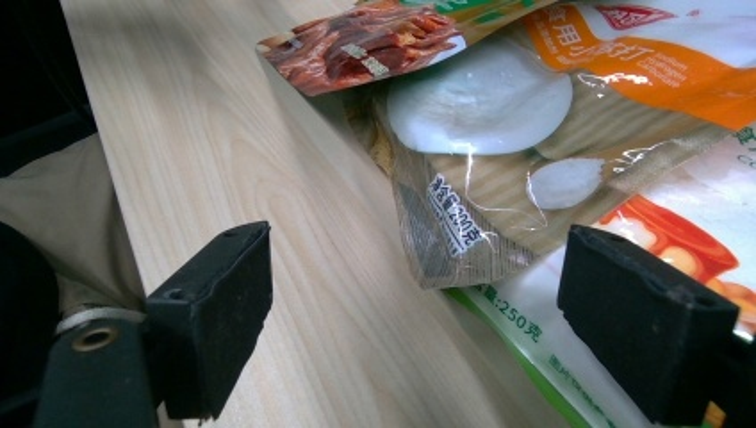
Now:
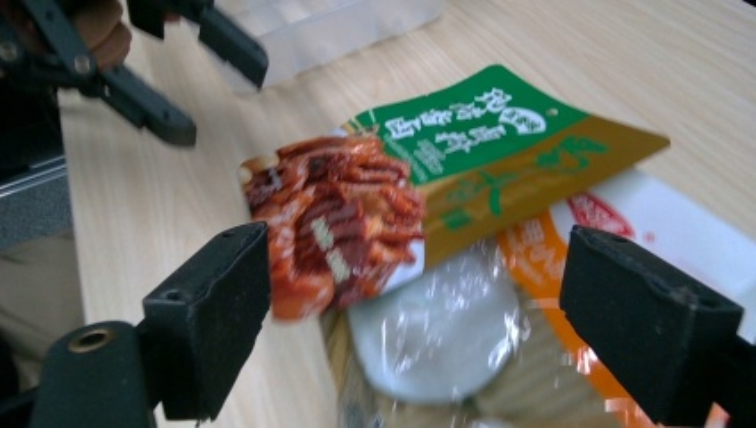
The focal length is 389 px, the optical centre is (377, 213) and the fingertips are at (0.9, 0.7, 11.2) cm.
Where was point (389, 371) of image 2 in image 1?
[443, 136]
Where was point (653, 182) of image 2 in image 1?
out of view
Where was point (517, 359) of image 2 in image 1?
[576, 115]
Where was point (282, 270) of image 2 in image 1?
[317, 82]
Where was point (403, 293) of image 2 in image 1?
[447, 83]
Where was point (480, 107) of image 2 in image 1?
out of view
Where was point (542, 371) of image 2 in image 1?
[606, 116]
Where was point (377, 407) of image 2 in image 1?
[434, 172]
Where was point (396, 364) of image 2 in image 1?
[450, 131]
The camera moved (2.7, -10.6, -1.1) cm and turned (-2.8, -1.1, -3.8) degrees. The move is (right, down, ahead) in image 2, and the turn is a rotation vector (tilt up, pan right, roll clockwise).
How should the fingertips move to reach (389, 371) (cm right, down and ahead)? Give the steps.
Same point in image 1: (443, 136)
Lens distortion: small
Corrected for the turn = (443, 136) rotated by (2.8, 1.1, 3.8) degrees = (457, 121)
Parallax in y = 121 - 371 = -250 px
Pixels from centre = 121 - 213 = -92 px
Depth = (focal length * move down - pixels from centre * move ahead) / parallax = (389 * (-10.6) - (-92) * (-1.1)) / (-250) = (-4123.4 - 101.2) / (-250) = -4224.6 / (-250) = 16.9 cm
Right of the camera = (x - centre x) * depth / focal length = (389 - 377) * 16.9 / 389 = 0.5 cm
Down from the camera = (y - centre y) * depth / focal length = (371 - 213) * 16.9 / 389 = 6.9 cm
Offset = (right, down, depth) - fingertips = (0.5, 6.9, 16.9) - (0.9, 0.7, 11.2) = (-0.4, 6.2, 5.7) cm
Would closing now pinch that exact spot? no
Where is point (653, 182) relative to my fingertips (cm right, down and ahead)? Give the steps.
Same point in image 1: out of view, so can't triangulate
Depth ~ 20.6 cm
Right of the camera ~ 14.8 cm
Down from the camera ~ -1.7 cm
Offset = (right, down, depth) - fingertips = (14.8, -1.7, 20.6) - (0.9, 0.7, 11.2) = (13.9, -2.4, 9.4) cm
Would closing now pinch that exact spot? no
